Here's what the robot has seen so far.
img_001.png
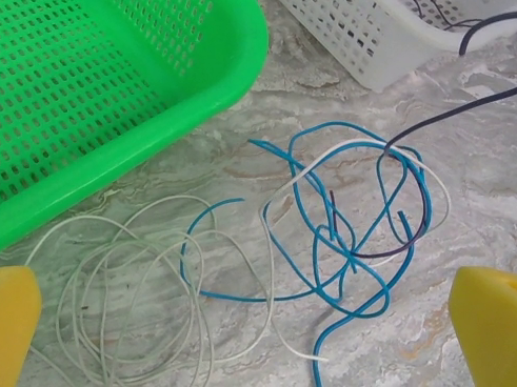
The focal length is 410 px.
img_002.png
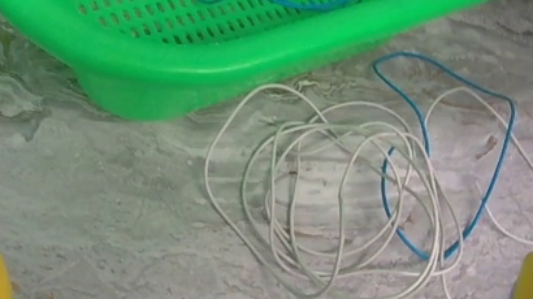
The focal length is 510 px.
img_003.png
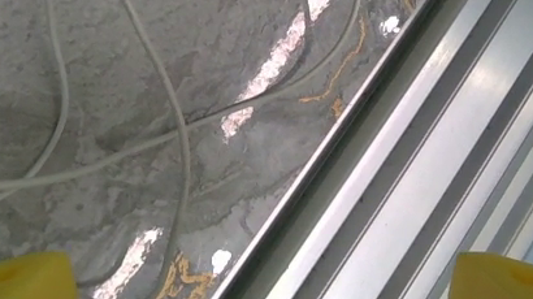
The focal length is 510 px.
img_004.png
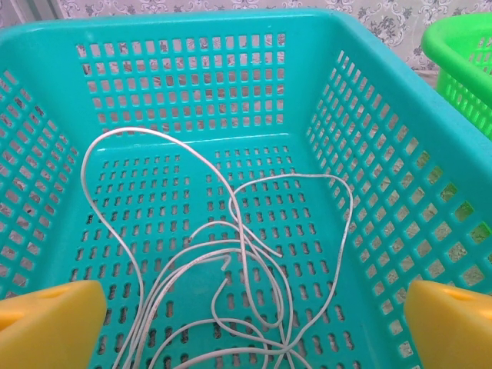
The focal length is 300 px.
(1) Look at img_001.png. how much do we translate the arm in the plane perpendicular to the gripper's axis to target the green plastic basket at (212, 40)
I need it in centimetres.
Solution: 1.9 left / 1.4 up
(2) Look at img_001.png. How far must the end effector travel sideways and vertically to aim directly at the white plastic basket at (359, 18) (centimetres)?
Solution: 8.3 right / 2.0 up
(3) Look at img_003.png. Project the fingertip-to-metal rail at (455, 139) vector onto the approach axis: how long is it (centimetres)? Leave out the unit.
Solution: 9.2
